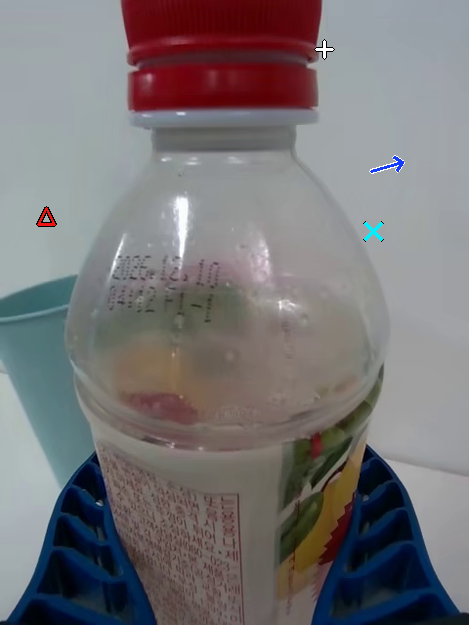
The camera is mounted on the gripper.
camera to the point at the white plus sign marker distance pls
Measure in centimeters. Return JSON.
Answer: {"value_cm": 28.5}
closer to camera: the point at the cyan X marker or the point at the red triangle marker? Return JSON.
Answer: {"value": "point at the cyan X marker"}
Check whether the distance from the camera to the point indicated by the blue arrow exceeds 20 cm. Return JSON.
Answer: {"value": true}
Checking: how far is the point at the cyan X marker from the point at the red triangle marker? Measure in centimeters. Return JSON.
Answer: {"value_cm": 42.4}
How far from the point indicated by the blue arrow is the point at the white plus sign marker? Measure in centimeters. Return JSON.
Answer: {"value_cm": 10.3}
